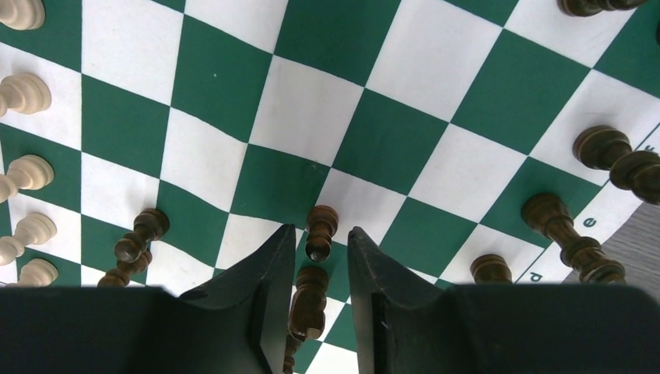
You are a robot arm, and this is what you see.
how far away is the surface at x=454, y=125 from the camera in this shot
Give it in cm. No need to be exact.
13 centimeters

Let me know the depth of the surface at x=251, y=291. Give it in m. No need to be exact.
0.08 meters

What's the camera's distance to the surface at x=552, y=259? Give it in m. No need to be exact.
0.16 meters

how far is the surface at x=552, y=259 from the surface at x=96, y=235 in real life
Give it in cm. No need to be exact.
23 centimeters

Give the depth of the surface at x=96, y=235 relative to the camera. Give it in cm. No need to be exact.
18 centimeters

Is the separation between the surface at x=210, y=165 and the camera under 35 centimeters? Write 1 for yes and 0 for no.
1

